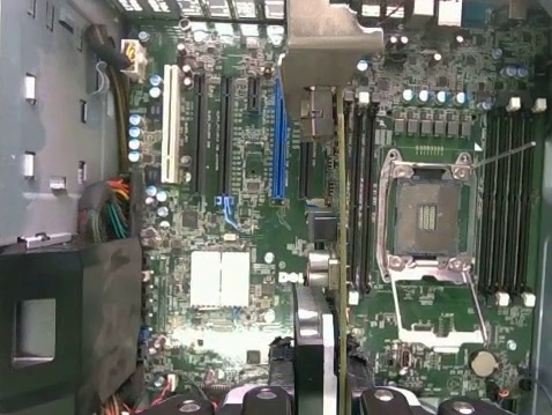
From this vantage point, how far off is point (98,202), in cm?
28.7 centimetres
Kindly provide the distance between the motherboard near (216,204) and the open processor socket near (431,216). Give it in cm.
16.5 centimetres
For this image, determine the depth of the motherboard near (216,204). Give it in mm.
346 millimetres
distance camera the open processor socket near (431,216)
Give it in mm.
348 millimetres
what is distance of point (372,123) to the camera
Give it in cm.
34.6 centimetres
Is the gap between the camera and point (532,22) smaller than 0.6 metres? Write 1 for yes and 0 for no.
1
